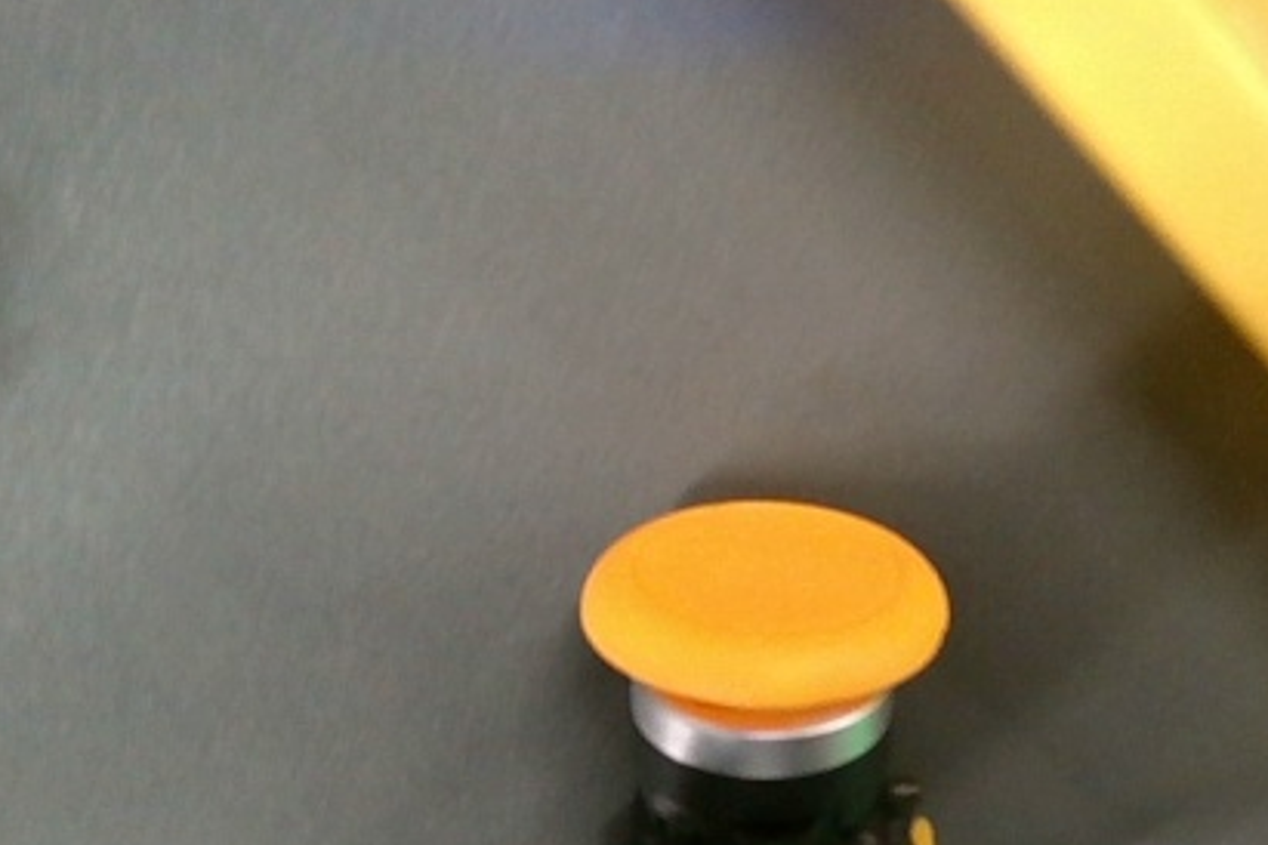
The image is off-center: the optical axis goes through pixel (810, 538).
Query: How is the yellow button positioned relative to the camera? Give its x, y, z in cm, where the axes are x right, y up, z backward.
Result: -0.5, -0.8, -12.4
